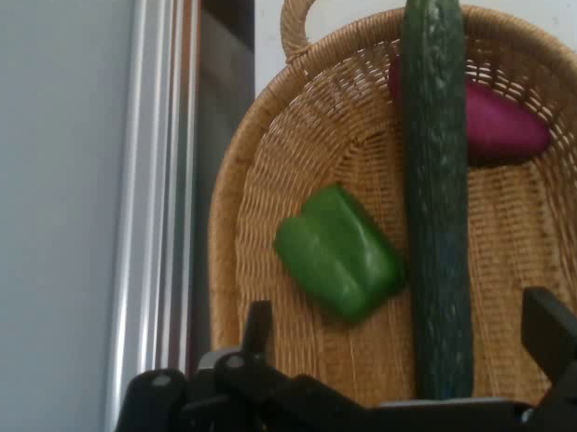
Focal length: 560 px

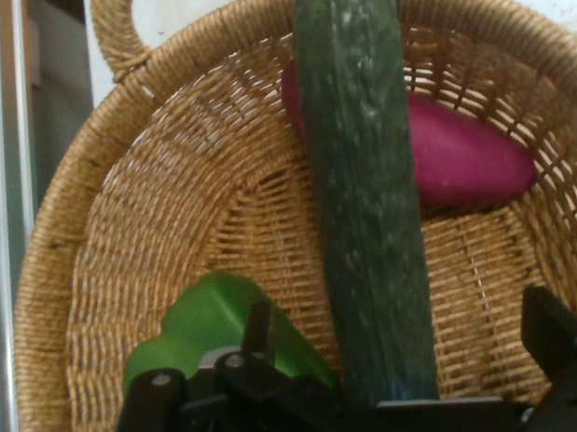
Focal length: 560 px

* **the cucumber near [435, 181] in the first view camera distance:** 13 inches
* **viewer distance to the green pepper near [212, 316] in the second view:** 9 inches
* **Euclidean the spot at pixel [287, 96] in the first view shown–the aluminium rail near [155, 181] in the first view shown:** 10 inches
